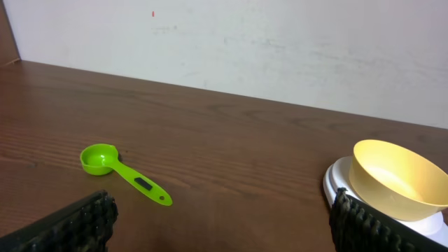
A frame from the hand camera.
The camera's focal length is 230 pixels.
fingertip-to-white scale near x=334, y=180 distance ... 27.7 cm
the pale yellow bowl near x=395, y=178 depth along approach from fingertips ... 18.7 cm
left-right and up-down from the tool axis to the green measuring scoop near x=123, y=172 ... 13.5 cm to the left and 11.4 cm down
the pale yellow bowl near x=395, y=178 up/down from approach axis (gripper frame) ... 13.7 cm down
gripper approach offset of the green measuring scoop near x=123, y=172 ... 17.1 cm
